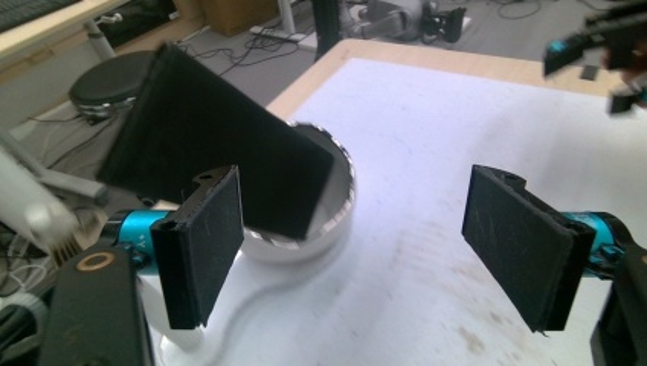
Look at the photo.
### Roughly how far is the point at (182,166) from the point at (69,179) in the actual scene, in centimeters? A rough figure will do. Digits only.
155

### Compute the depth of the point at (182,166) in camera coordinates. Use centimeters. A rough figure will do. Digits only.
20

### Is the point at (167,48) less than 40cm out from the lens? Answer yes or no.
Yes

